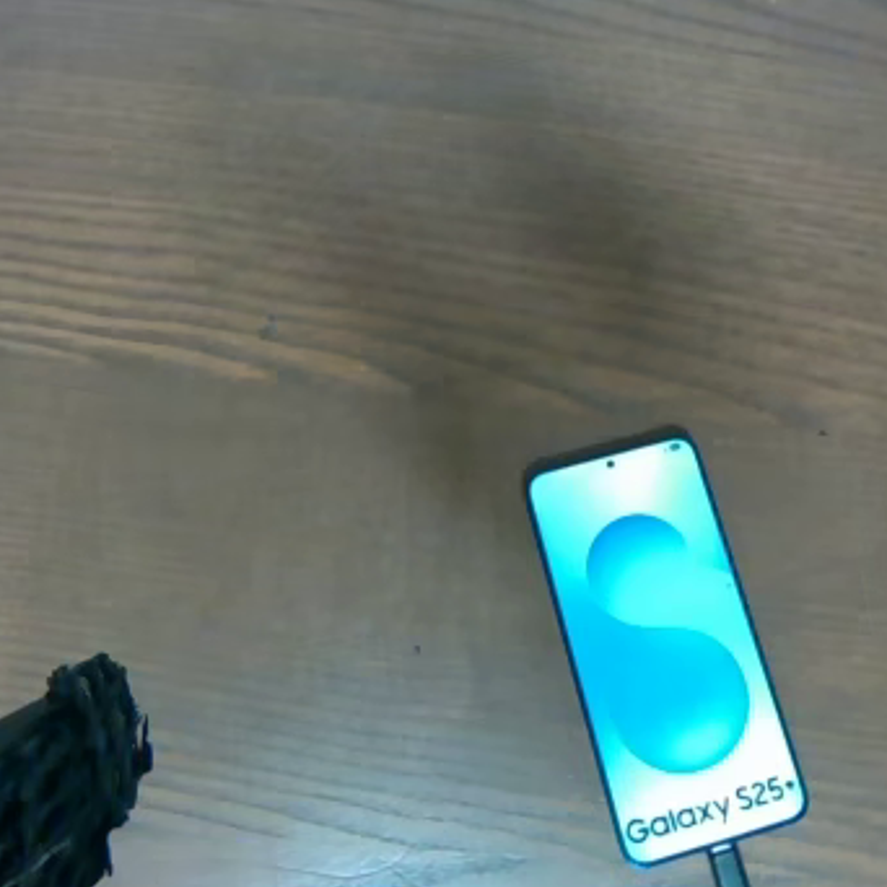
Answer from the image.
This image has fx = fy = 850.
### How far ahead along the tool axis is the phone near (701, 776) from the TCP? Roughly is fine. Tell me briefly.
The gripper's remaining advance to be level with the phone near (701, 776) is 16 centimetres.

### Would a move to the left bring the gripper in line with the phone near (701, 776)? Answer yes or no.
No.

